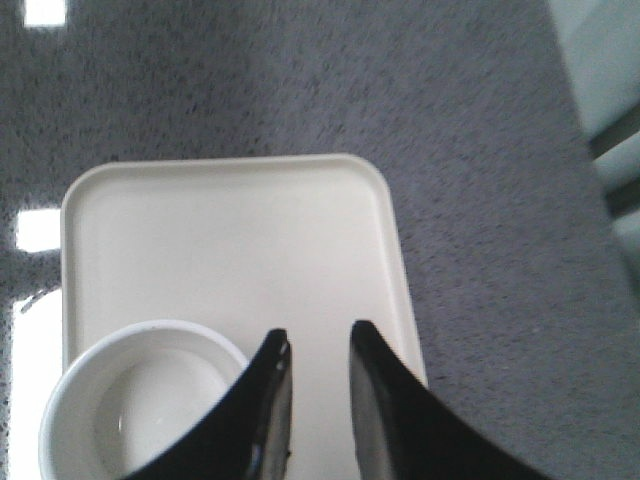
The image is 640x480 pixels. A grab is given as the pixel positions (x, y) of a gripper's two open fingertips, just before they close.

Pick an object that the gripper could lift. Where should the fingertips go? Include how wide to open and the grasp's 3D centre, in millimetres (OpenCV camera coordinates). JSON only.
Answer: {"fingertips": [[235, 150], [239, 189]], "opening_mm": 30, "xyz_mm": [-57, -42, 352]}

